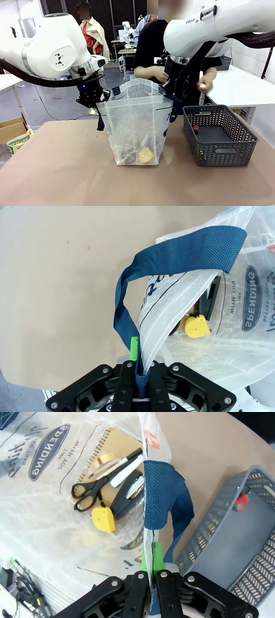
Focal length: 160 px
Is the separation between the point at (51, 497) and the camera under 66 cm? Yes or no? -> Yes
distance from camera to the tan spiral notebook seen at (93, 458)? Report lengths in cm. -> 38.3 cm
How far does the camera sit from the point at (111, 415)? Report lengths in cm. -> 35.8 cm
